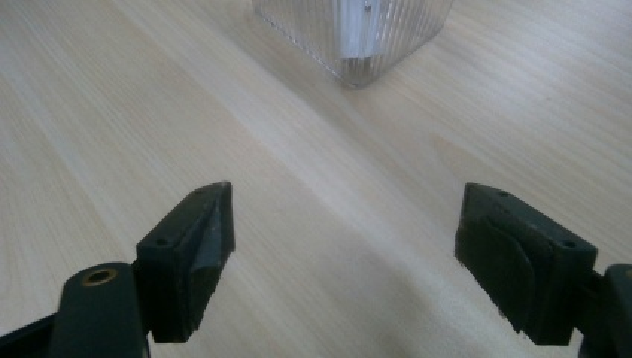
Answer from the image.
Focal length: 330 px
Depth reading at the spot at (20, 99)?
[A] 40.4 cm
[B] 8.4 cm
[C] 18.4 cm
C
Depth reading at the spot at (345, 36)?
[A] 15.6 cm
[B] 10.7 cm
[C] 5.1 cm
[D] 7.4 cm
A
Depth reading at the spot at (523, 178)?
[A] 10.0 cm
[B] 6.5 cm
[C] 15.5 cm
C
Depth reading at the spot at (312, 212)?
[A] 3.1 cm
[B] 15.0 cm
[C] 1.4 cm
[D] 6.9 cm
B
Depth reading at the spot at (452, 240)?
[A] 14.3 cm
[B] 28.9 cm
A
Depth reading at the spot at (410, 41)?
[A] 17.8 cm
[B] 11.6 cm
A
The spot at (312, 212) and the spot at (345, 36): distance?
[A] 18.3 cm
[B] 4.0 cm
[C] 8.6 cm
C
